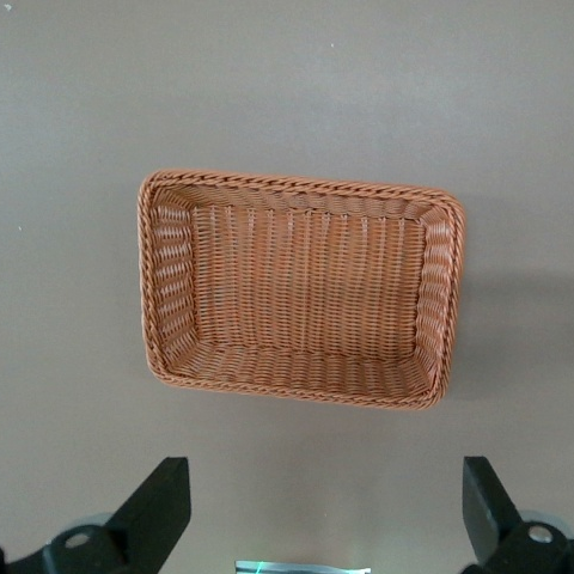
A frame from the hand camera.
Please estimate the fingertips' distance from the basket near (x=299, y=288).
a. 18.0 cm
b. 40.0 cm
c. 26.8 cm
b

